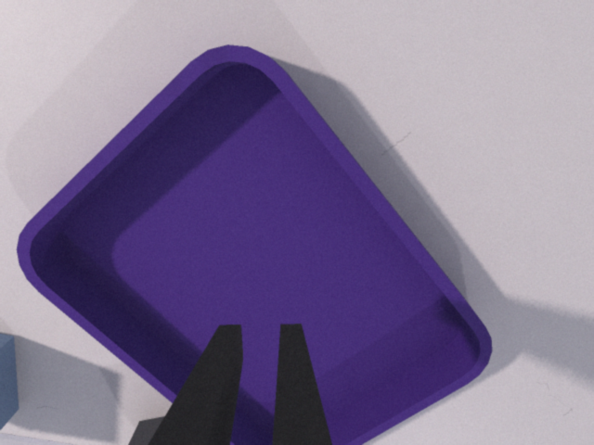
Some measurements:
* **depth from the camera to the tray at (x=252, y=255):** 18.6 centimeters
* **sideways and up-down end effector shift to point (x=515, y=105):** 10.3 centimeters to the right / 6.3 centimeters up
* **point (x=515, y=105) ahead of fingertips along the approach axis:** 7.4 centimeters
